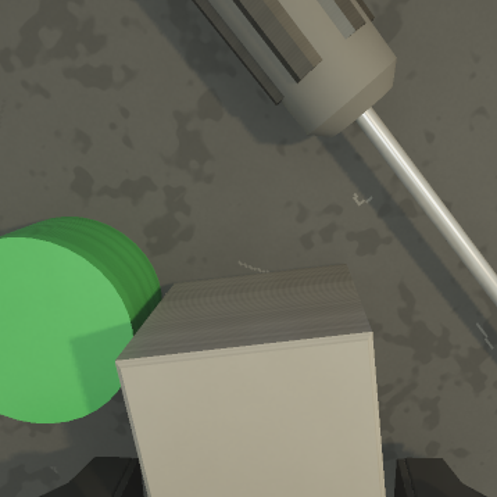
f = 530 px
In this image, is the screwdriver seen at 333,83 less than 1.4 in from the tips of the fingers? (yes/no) No.
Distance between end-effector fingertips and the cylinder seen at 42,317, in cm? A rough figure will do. 6 cm away.
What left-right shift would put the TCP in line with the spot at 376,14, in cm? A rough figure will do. Roughly 2 cm right for the spot at 376,14.
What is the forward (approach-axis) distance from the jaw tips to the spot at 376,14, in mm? Around 12 mm forward.
